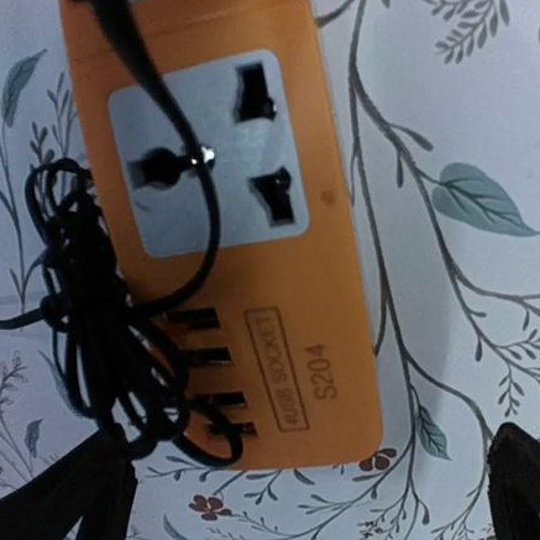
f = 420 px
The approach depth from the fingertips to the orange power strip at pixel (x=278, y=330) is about 5 mm.
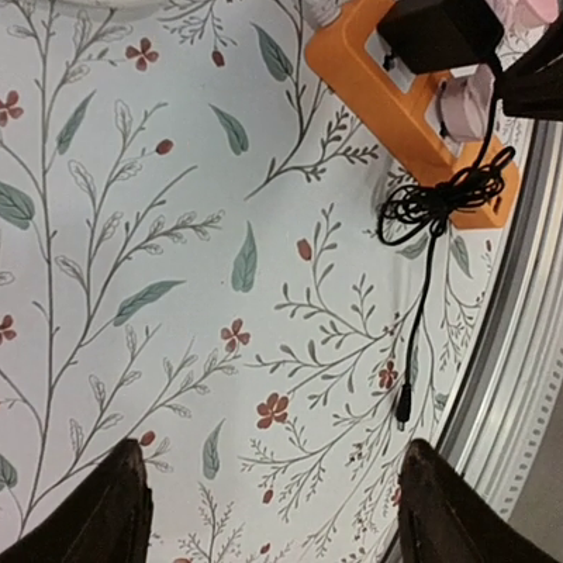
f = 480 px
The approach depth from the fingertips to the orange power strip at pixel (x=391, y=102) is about 169 mm.
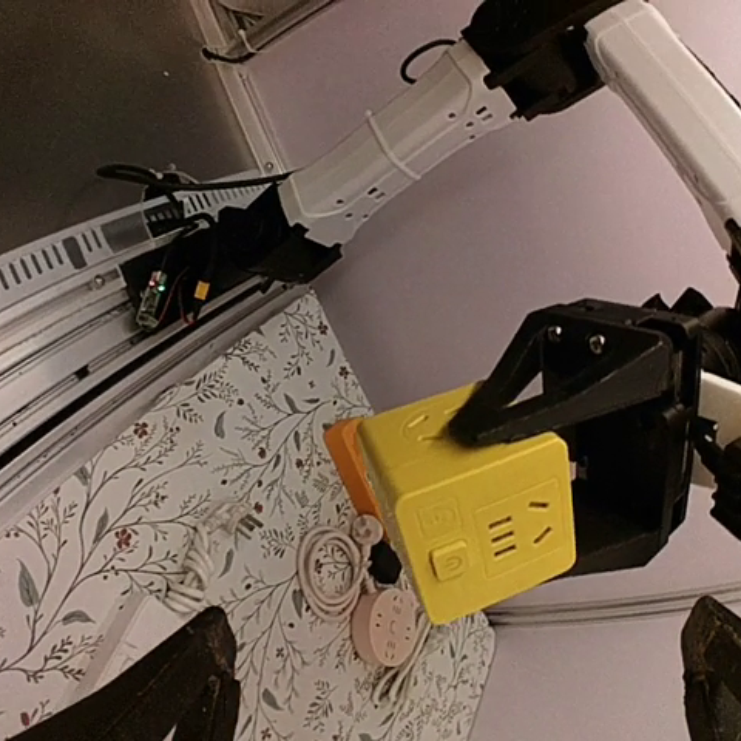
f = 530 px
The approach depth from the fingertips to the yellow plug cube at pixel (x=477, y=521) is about 62 mm.
